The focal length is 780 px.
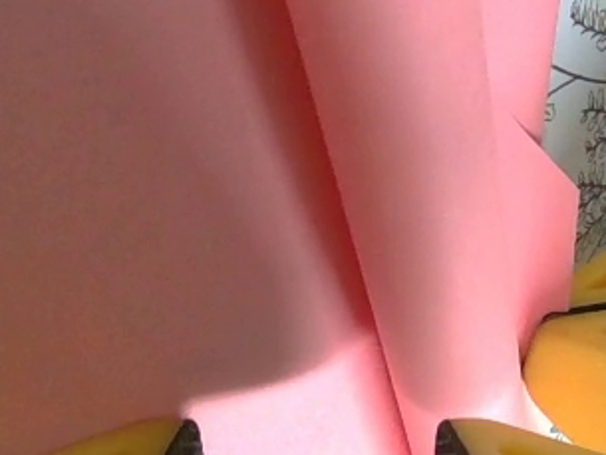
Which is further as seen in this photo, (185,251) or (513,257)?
(513,257)

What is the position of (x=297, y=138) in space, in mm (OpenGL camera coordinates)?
(-1, 10, -89)

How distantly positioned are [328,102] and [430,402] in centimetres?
5.1

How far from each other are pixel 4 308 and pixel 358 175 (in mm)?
40

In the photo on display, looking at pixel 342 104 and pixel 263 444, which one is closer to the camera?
pixel 342 104

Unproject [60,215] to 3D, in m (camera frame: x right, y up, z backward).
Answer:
(-0.023, 0.001, -0.073)

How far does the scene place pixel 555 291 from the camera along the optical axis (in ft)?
0.423

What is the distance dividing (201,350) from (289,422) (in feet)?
0.071

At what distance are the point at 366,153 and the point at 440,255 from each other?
18 millimetres

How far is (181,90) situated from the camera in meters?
0.077

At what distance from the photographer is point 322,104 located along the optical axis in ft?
0.277

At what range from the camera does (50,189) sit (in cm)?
7.2

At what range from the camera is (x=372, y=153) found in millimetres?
86

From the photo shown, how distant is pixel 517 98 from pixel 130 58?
0.218 ft

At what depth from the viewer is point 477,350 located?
0.353ft

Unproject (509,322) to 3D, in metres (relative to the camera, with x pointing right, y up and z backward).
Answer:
(0.030, -0.014, -0.113)

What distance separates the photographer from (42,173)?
0.232 ft

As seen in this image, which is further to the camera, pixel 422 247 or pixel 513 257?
pixel 513 257

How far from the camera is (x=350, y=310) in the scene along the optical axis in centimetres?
10.6

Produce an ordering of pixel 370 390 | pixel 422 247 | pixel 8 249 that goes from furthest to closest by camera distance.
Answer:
pixel 370 390
pixel 422 247
pixel 8 249

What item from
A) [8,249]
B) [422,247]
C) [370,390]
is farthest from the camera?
[370,390]

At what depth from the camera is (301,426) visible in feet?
0.356

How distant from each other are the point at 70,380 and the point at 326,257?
0.114ft
